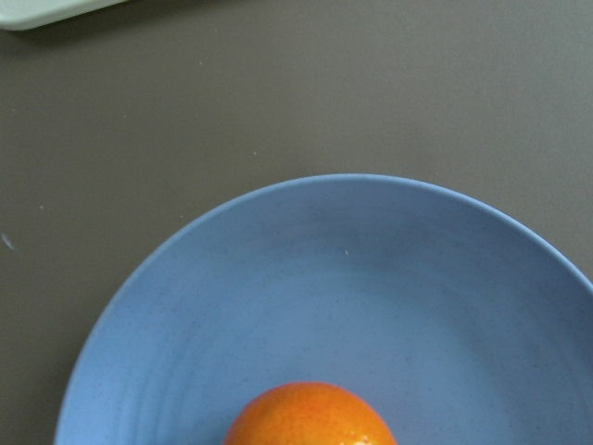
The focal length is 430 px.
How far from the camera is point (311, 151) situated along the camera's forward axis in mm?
217

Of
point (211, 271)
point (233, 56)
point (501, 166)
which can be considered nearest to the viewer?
point (211, 271)

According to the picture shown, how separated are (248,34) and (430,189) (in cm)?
13.0

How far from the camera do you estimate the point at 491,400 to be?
0.184 meters

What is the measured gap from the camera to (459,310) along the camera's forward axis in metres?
0.188

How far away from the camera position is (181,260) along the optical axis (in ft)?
0.588

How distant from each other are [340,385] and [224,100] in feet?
0.496

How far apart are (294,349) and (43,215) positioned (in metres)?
0.148

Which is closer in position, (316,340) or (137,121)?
(316,340)

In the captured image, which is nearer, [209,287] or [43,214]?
[209,287]

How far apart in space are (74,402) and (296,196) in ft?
0.398

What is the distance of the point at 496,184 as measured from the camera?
0.677 feet

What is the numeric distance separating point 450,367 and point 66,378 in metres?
0.182

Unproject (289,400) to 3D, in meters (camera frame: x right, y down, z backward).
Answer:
(-0.003, 0.066, -0.158)

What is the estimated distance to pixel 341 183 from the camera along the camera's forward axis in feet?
0.576

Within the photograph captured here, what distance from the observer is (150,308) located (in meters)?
0.180

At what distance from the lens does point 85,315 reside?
214 millimetres

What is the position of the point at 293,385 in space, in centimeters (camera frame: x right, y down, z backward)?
(-0.2, 6.5, -17.0)

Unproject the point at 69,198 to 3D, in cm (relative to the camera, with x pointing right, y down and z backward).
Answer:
(-11.9, -1.2, -22.3)

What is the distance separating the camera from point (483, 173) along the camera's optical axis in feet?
0.681

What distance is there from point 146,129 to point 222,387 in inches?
5.33

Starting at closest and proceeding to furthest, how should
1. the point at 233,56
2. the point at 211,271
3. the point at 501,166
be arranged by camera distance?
the point at 211,271
the point at 501,166
the point at 233,56

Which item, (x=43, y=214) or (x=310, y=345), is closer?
(x=310, y=345)
